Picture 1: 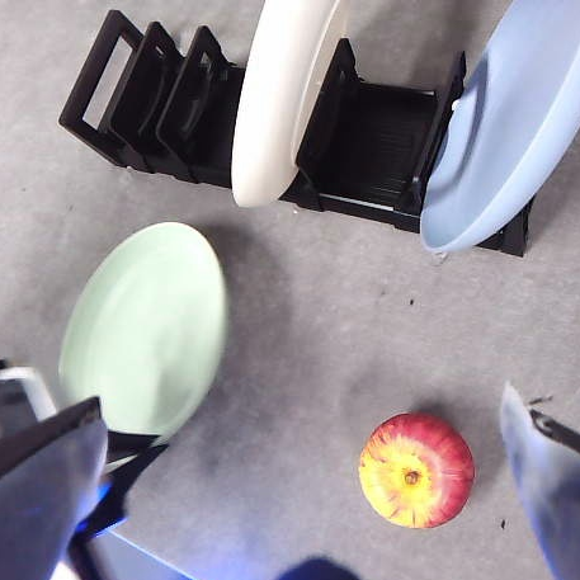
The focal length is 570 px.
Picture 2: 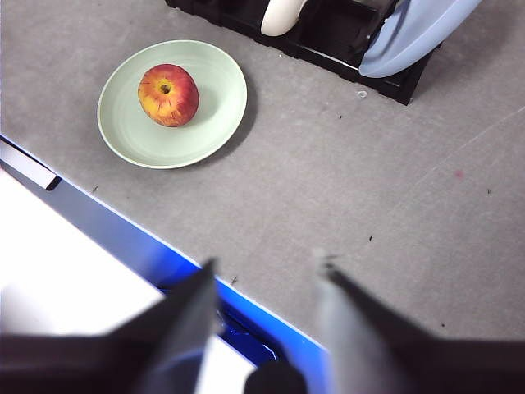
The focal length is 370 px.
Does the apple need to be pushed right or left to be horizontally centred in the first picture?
left

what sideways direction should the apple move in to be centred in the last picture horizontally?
right

